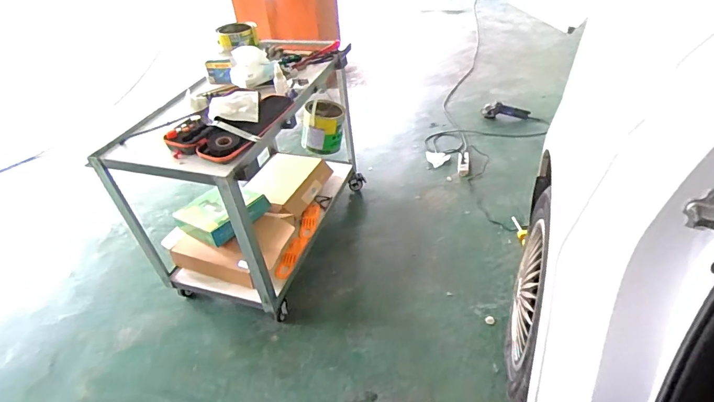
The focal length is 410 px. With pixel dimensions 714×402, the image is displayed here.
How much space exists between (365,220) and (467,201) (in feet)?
1.69

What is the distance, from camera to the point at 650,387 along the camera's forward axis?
0.63 meters

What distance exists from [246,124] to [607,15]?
1087mm

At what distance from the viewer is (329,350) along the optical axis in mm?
1487

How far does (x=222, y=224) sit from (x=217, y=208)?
12.8 centimetres

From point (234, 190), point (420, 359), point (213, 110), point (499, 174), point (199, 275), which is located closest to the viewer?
point (234, 190)

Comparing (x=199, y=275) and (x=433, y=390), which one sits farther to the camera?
(x=199, y=275)

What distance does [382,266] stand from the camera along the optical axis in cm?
184.8

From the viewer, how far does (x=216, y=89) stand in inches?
59.03

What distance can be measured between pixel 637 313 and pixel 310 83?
1.21 m

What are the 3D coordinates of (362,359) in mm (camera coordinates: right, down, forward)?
(19, 561, 1450)

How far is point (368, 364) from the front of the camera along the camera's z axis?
4.716 feet

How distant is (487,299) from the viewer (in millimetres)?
1571

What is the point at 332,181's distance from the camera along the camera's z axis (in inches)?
76.12

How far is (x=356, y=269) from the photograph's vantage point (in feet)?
5.93

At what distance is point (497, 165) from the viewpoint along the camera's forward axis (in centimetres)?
208.8

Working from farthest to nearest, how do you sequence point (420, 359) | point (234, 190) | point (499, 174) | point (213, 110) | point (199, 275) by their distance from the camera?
point (499, 174)
point (199, 275)
point (420, 359)
point (213, 110)
point (234, 190)

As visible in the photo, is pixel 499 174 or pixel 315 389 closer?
pixel 315 389

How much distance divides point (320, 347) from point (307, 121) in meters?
0.84

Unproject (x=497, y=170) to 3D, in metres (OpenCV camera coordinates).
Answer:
(0.709, -0.155, 2.071)

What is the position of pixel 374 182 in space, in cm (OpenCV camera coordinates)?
(8.9, -9.4, 213.5)

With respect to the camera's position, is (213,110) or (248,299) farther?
(248,299)

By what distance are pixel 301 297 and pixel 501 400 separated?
0.79 meters
